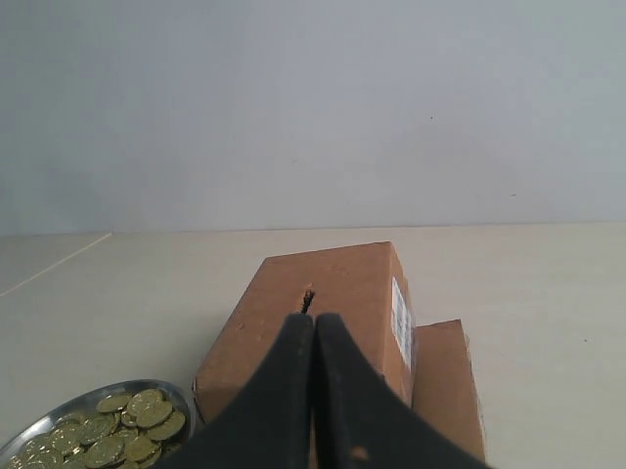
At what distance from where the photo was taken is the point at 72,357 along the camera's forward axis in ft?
2.07

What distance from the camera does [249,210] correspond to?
2.991ft

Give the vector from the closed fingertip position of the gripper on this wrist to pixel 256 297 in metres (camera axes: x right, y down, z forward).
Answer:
(-0.048, 0.041, 0.307)

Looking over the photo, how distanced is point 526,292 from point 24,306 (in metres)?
0.78

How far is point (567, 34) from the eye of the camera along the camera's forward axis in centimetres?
56.6

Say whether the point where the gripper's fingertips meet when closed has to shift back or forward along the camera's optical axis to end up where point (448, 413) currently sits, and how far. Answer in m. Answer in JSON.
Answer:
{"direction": "forward", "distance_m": 0.276}

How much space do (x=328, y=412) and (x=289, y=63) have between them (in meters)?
0.71

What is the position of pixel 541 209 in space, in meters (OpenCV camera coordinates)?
(0.316, -0.008, 0.667)

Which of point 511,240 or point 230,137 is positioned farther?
point 230,137

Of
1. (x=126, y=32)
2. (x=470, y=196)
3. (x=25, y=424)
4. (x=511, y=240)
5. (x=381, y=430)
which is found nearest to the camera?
(x=381, y=430)

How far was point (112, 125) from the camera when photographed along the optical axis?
0.96 metres

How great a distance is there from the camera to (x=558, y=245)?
61.1 cm

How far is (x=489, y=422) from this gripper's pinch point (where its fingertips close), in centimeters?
32.7

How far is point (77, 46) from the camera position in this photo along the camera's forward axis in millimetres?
905

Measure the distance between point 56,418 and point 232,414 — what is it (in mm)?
520

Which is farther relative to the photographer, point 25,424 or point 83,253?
point 83,253

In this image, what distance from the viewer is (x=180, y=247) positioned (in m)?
0.92

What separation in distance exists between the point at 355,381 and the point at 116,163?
102.3 cm

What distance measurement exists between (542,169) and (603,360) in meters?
0.30

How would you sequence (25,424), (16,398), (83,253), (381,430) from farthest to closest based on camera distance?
1. (83,253)
2. (16,398)
3. (25,424)
4. (381,430)

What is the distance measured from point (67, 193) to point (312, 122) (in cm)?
68.7

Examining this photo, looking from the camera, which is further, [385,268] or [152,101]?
[152,101]

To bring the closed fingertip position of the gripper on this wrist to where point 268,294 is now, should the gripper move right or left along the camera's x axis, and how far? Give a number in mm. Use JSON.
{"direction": "left", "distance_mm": 38}

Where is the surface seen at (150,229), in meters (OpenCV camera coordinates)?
(-0.355, 0.030, 1.065)

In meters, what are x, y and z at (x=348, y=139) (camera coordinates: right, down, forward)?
(0.058, -0.119, 0.751)

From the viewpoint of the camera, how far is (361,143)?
0.74 m

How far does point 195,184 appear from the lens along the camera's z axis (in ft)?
3.09
